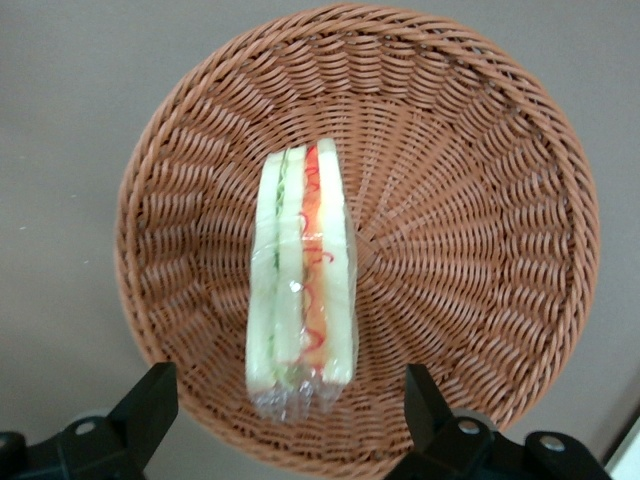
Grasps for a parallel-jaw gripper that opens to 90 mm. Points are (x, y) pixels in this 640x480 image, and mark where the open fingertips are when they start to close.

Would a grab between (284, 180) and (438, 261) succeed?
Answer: No

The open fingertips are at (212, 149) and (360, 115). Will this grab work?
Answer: No

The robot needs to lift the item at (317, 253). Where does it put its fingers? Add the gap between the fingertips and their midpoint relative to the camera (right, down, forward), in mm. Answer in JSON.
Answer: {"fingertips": [[234, 271], [369, 266]], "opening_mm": 69, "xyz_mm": [-11, 12, 196]}

